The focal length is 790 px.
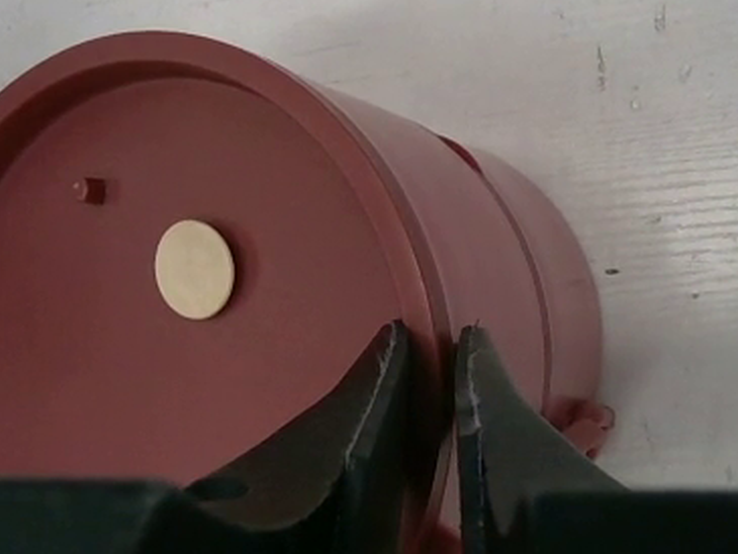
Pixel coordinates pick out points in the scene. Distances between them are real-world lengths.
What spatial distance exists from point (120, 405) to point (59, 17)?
0.26 meters

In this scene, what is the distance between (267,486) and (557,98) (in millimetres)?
219

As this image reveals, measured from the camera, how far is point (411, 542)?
13.3 centimetres

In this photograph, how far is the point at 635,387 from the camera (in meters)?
0.25

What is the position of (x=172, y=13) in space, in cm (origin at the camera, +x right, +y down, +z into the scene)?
(-8.3, -11.3, 34.8)

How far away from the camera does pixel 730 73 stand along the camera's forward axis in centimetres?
23.9

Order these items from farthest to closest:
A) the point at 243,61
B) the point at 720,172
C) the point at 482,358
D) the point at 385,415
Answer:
1. the point at 720,172
2. the point at 243,61
3. the point at 482,358
4. the point at 385,415

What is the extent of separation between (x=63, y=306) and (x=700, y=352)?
184mm

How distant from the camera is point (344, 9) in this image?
1.008 ft

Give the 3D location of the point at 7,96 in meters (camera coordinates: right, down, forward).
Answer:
(-0.081, -0.041, 0.187)

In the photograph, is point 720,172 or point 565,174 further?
point 565,174

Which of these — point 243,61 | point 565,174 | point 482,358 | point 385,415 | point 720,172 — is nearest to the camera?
point 385,415

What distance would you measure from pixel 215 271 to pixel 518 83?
151mm

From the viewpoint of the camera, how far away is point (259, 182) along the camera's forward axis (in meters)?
0.16

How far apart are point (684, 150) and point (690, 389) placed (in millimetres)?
77

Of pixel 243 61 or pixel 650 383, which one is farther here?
pixel 650 383

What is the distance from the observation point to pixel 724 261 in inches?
9.43

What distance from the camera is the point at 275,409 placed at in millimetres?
164

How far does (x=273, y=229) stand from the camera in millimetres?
162

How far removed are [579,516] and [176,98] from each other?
0.513 feet

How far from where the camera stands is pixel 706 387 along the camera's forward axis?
24.2 cm

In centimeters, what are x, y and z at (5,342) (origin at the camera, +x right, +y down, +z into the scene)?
(-8.6, 1.5, 20.0)

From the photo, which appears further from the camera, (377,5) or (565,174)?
(377,5)
